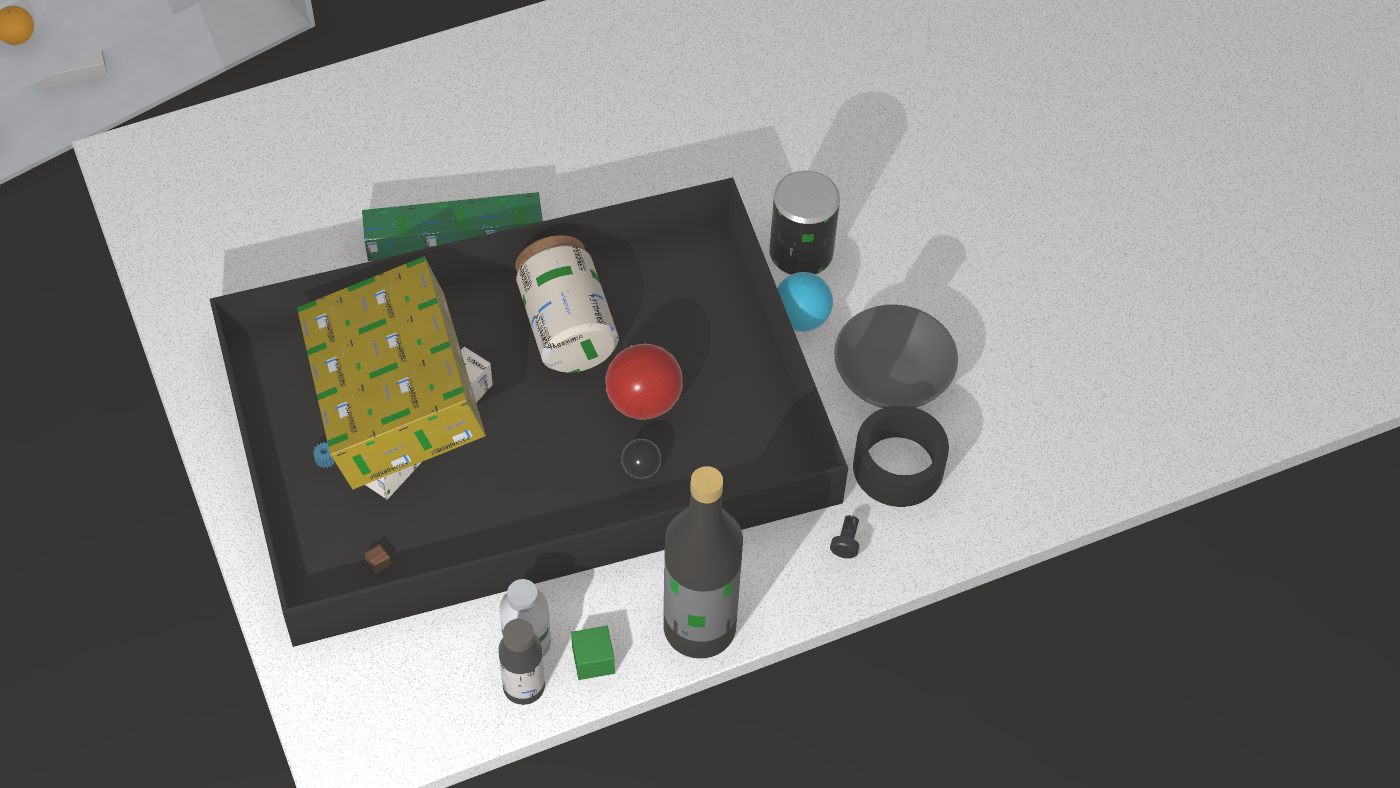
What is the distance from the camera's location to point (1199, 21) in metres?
2.796

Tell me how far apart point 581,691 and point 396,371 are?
385mm

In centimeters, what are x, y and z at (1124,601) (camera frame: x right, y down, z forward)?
(62.6, 30.6, 331.2)

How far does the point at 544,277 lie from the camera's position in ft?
8.075

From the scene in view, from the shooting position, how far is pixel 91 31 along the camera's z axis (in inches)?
141.93

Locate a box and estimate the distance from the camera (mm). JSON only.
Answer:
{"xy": [389, 373], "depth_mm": 2344}

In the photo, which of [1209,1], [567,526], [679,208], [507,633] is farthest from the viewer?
[1209,1]

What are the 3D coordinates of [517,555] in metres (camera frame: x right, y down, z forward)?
(-0.186, 0.165, 2.294)

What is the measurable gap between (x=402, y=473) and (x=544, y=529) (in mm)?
164

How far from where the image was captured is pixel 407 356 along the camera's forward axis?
235.3cm

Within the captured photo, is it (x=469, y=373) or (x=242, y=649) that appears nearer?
(x=469, y=373)

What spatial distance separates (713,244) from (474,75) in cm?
38.3

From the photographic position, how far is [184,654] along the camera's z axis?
3233 mm

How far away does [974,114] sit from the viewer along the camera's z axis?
8.887ft

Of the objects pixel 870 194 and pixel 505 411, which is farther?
pixel 870 194

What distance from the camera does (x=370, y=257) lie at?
2567mm

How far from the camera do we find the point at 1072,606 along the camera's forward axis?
3.306 meters

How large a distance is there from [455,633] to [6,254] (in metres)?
1.611
